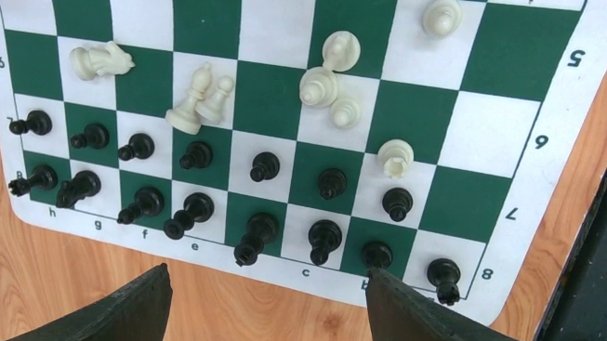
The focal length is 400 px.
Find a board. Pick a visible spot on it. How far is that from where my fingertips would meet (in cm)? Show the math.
Where the fingertips would meet: pixel (268, 274), depth ≈ 14.9 cm
Board: pixel (480, 93), depth ≈ 18.7 cm
Ahead = object depth − fingertip depth = 18.7 − 14.9 = 3.8 cm
Right of the fingertips ≈ 9.9 cm
Down from the fingertips ≈ -8.0 cm
Total distance = √(ahead² + right² + down²) = √(3.8² + 9.9² + (-8.0)²) = 13.3 cm
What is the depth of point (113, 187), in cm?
26.3
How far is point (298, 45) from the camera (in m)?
0.20
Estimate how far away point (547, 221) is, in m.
0.20
